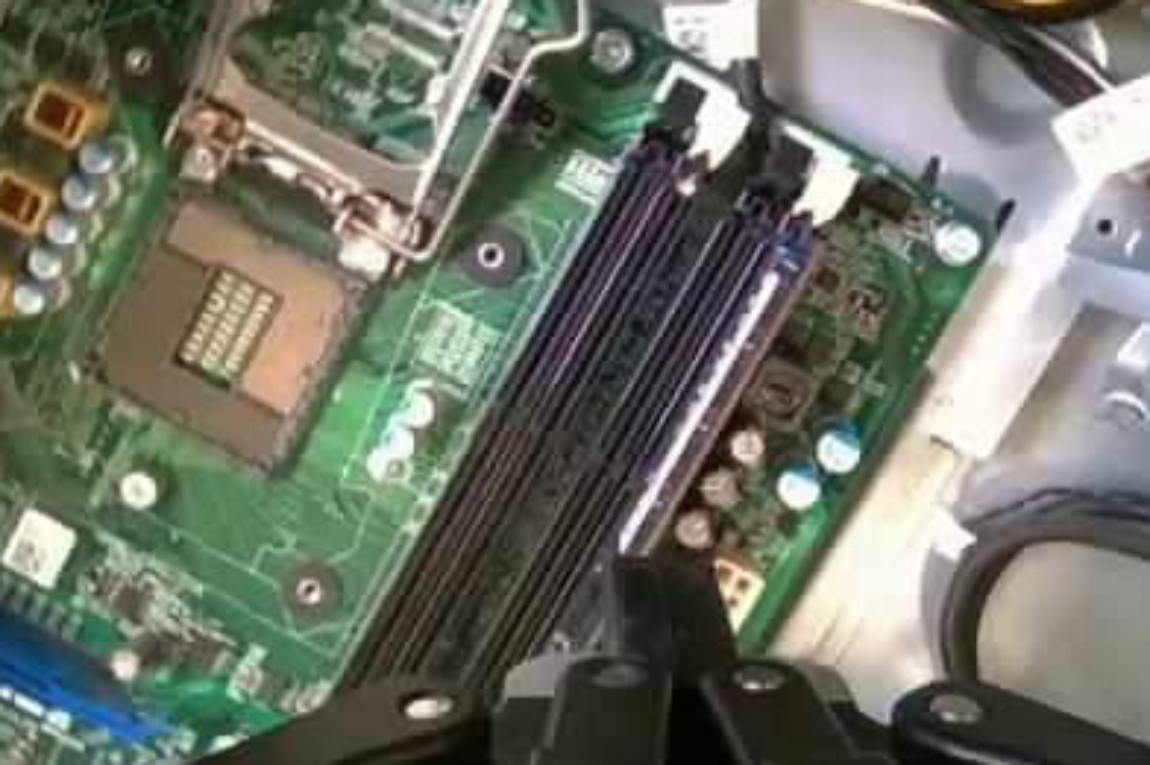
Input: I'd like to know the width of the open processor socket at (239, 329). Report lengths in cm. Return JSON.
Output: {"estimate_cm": 4.0}
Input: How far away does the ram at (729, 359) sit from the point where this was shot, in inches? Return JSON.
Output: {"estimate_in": 7.7}
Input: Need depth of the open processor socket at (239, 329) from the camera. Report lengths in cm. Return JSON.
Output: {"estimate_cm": 21.9}
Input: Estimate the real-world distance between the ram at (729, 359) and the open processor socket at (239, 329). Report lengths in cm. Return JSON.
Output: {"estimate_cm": 9.2}
